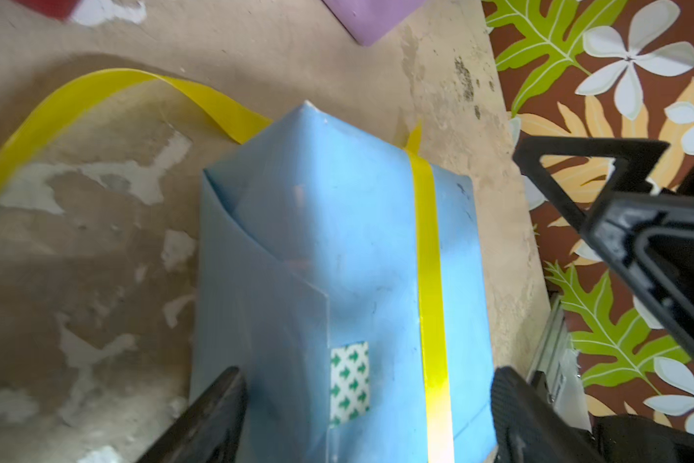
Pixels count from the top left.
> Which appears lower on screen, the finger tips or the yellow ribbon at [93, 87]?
the finger tips
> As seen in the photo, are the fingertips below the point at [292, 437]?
no
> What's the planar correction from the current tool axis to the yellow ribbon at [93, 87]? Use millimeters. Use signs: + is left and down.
108, -67
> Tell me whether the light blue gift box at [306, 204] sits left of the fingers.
yes
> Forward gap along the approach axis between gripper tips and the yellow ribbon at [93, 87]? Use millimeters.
69
